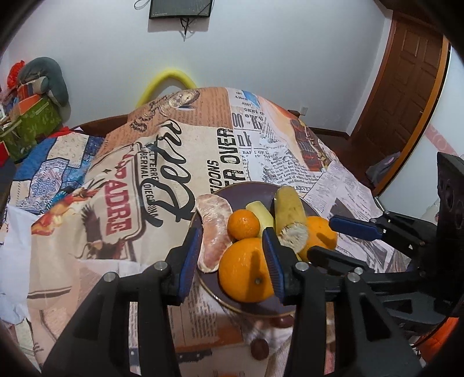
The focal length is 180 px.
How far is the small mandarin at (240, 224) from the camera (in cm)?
19.1
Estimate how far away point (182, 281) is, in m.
0.07
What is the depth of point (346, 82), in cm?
138.8
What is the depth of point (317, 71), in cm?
127.0
